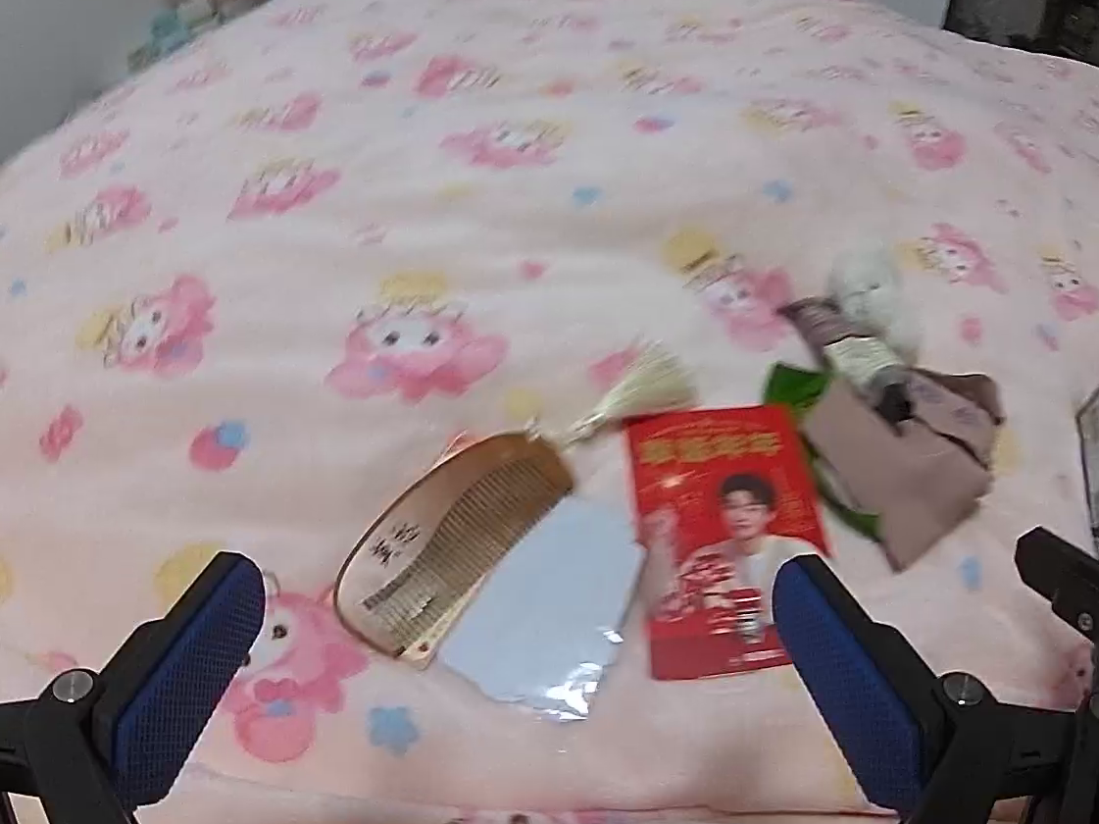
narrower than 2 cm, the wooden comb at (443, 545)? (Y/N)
N

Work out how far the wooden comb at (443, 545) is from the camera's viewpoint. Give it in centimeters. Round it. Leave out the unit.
25

